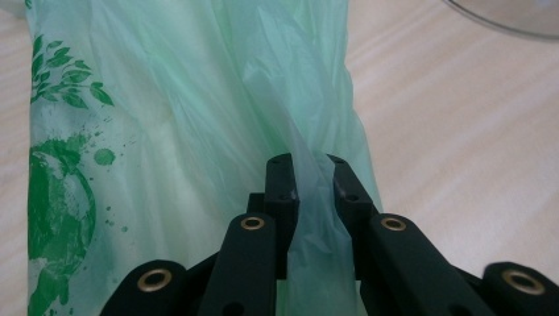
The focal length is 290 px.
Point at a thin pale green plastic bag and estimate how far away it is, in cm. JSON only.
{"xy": [189, 88], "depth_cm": 13.4}
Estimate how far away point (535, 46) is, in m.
0.17
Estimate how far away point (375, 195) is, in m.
0.12
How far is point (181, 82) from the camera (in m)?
0.14
